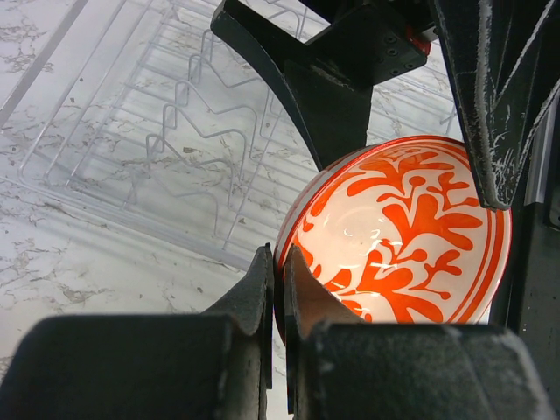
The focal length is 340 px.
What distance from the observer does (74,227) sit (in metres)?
0.35

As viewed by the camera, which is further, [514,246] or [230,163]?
[514,246]

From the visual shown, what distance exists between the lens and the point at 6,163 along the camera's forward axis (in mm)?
360

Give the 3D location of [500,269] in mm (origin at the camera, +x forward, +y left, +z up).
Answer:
(161, -102, -28)

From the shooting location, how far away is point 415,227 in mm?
180

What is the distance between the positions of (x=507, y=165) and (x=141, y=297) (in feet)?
1.10

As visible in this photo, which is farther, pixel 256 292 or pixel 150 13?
pixel 150 13

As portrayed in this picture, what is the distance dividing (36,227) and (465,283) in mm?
390

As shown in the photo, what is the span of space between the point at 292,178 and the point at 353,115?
0.20m

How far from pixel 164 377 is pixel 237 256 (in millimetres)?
338

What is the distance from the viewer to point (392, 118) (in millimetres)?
427

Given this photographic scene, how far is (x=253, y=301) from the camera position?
3.44 inches

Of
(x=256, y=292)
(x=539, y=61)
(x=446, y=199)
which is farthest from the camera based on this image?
(x=446, y=199)

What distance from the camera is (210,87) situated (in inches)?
16.03

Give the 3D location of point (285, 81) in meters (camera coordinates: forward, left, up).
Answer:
(0.174, 0.000, 0.066)

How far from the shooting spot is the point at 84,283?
0.34 meters

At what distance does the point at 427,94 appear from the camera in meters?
0.44

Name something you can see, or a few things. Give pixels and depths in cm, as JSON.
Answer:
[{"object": "rack", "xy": [157, 131], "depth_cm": 38.7}, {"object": "bowl", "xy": [402, 236], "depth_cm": 18.2}]
